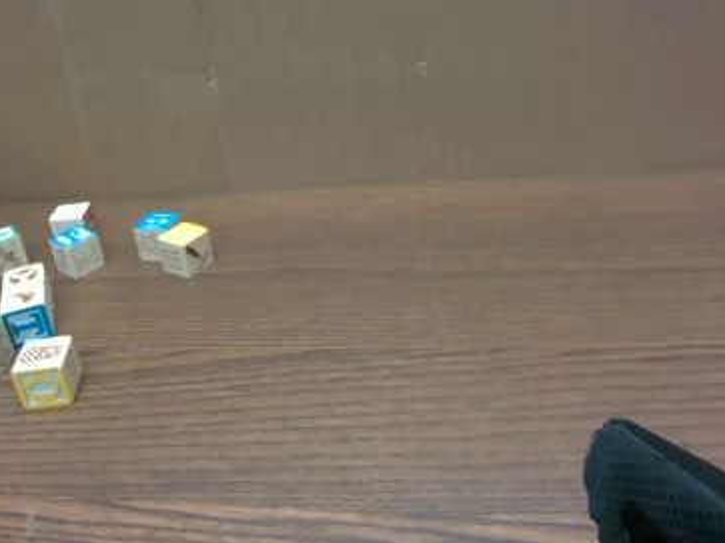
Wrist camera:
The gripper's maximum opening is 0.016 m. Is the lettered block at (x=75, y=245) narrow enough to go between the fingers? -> No.
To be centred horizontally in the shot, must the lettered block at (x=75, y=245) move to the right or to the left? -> Right.
